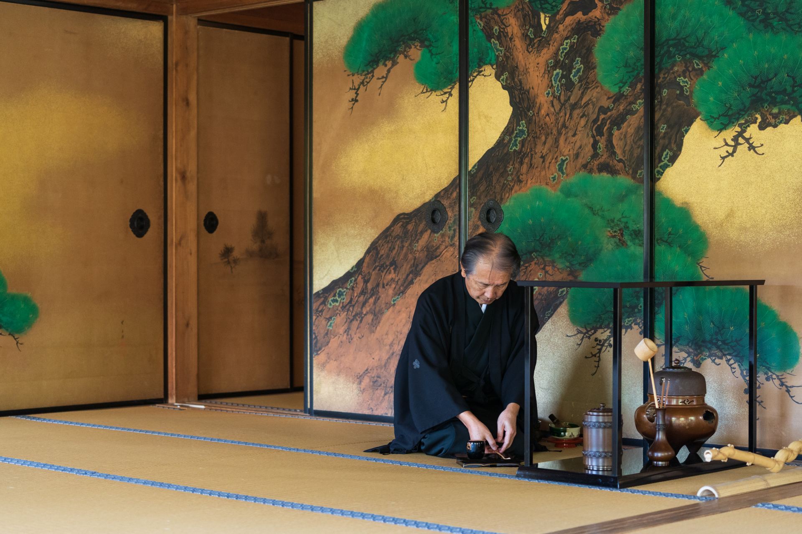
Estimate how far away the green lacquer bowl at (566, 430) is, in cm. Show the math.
Endpoints: (549, 430), (580, 430)
True span ≈ 13.2 cm
Apparent span = 580 - 549 = 31 px
Focal length ≈ 1900 px
Depth = focal length · true span / apparent span = 1900 · 13.2 / 31 = 809.0 cm
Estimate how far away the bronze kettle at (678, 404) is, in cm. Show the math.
Endpoints: (688, 367), (649, 444)
True span ≈ 30.3 cm
Apparent span = √((688 - 649)² + (444 - 367)²) = 86 px
Depth = focal length · true span / apparent span = 1900 · 30.3 / 86 = 669.4 cm
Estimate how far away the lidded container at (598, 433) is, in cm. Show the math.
Endpoints: (601, 404), (600, 470)
True span ≈ 22.3 cm
Apparent span = √((601 - 600)² + (470 - 404)²) = 66 px
Depth = focal length · true span / apparent span = 1900 · 22.3 / 66 = 642.0 cm
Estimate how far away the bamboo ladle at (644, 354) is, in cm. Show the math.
Endpoints: (653, 342), (656, 408)
True span ≈ 23.2 cm
Apparent span = √((656 - 653)² + (408 - 342)²) = 66 px
Depth = focal length · true span / apparent span = 1900 · 23.2 / 66 = 667.9 cm
